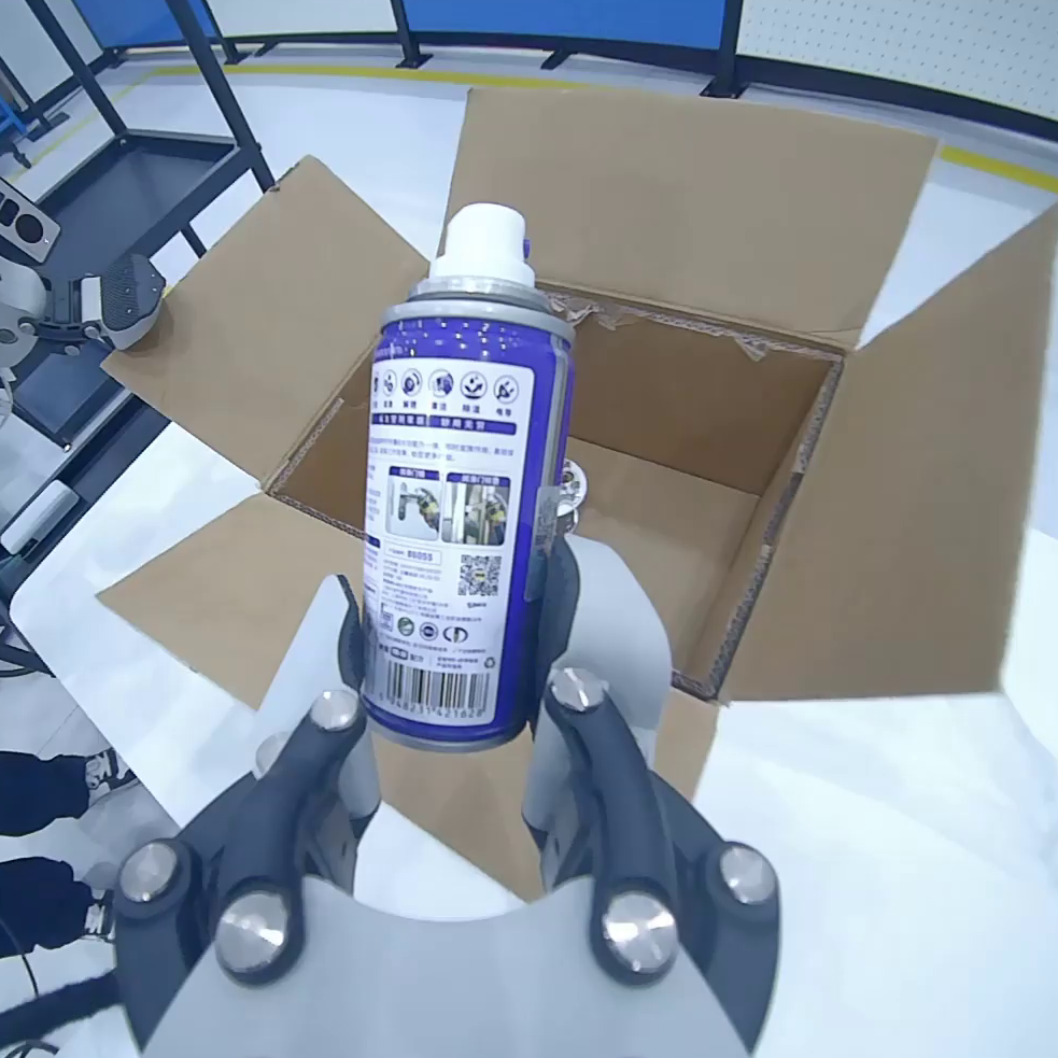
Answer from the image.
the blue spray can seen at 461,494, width About 0.039m.
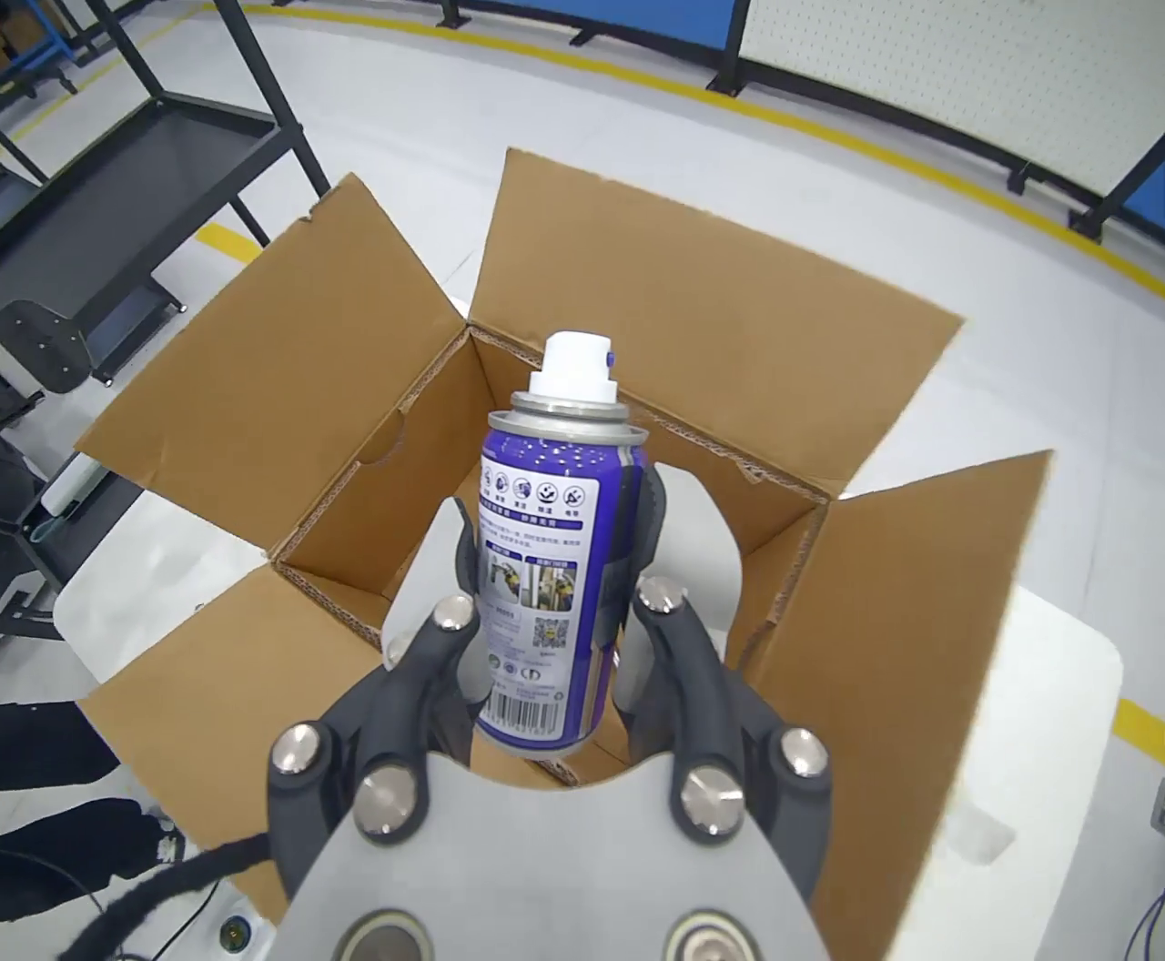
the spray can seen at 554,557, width About 0.036m.
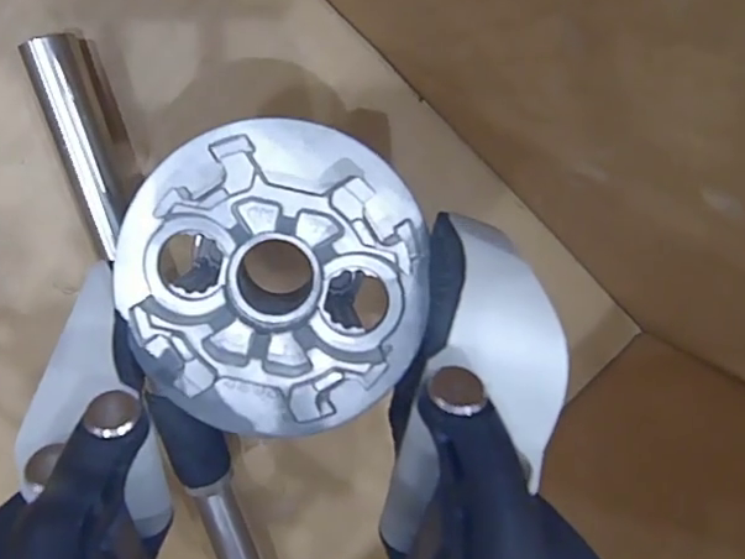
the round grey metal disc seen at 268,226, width About 0.056m.
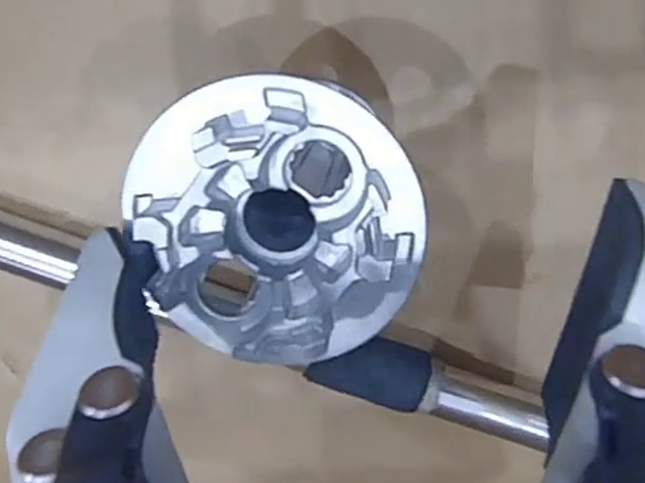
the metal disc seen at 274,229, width About 0.051m.
